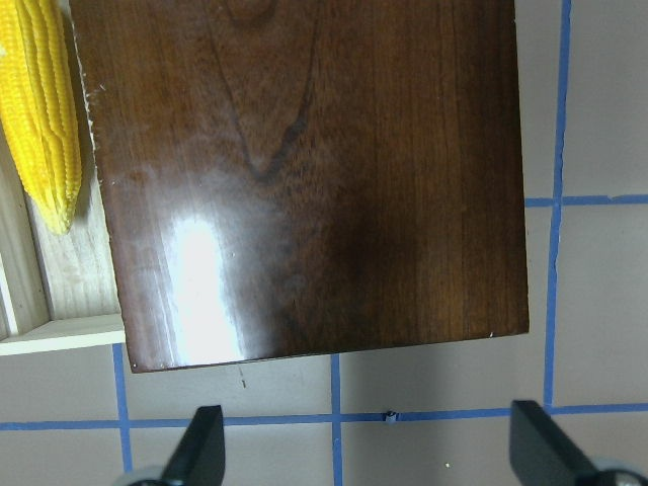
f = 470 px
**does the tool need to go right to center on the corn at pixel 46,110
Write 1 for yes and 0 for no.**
0

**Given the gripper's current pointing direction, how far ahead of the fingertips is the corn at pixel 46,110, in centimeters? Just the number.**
18.0

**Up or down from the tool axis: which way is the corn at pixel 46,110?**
up

